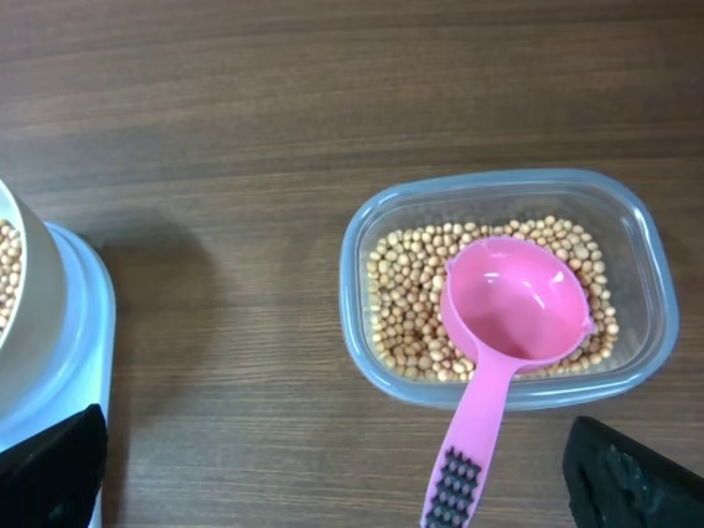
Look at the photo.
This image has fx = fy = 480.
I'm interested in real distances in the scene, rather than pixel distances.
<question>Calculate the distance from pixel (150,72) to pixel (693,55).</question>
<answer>about 42.2 cm</answer>
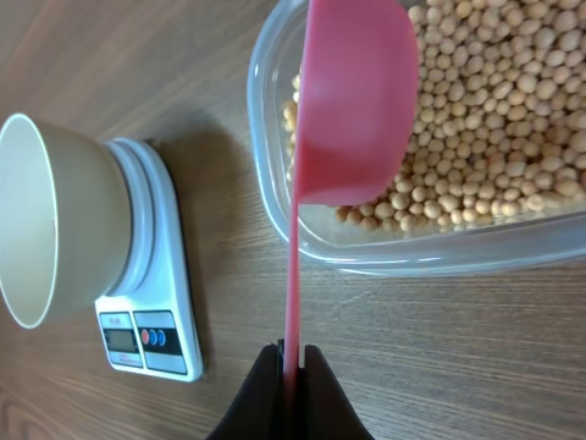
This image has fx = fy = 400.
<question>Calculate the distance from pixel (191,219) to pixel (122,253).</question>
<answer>about 6.0 cm</answer>
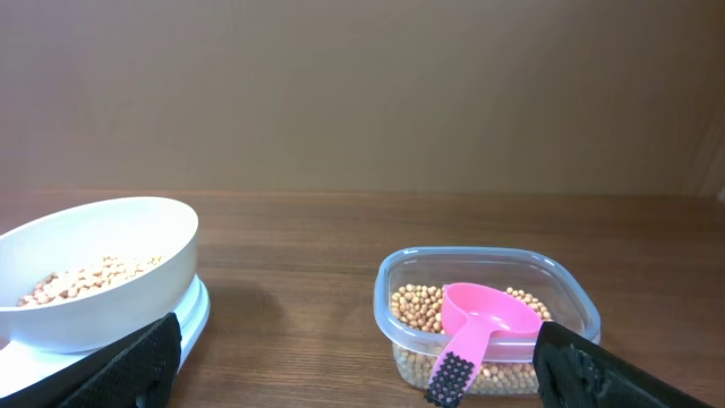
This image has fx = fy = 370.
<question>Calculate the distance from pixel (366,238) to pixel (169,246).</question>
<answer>about 24.0 cm</answer>
